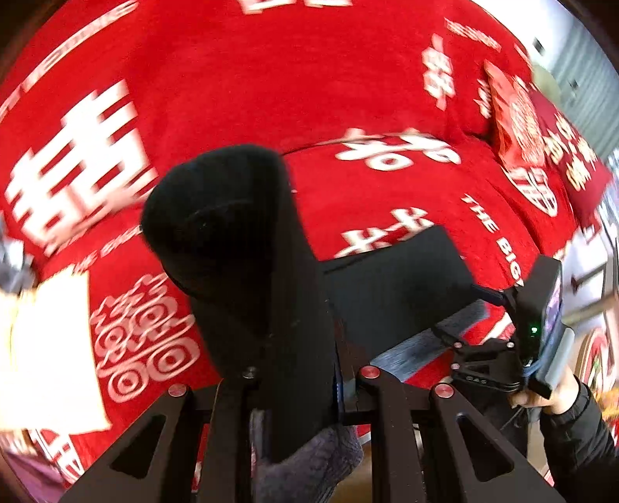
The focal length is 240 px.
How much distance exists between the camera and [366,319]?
0.912 feet

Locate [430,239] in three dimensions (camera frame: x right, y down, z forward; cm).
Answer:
(17.6, -2.0, 32.2)

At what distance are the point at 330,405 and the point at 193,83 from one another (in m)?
0.46

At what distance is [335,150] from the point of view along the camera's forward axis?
50.7cm

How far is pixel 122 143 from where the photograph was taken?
311 mm

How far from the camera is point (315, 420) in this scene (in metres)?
0.07

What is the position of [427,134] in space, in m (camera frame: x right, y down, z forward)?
(0.339, -0.343, 0.582)

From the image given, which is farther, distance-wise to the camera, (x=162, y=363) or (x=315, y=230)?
(x=315, y=230)

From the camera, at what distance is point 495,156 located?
60.9 cm

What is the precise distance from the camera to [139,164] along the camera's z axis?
1.163 ft

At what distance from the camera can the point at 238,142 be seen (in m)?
0.41

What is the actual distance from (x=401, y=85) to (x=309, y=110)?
0.24 metres

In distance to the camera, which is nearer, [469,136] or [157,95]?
[157,95]

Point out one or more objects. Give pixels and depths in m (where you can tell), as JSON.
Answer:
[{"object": "pants", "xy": [239, 239]}, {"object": "cream cloth", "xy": [48, 348]}, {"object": "red patterned cushion", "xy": [520, 126]}, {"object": "red sofa cover", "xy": [348, 95], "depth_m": 0.413}]

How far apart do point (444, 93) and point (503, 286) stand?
52.1 centimetres

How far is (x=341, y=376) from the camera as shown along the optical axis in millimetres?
80

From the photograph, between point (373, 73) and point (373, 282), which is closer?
point (373, 282)

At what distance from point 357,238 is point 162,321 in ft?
1.07
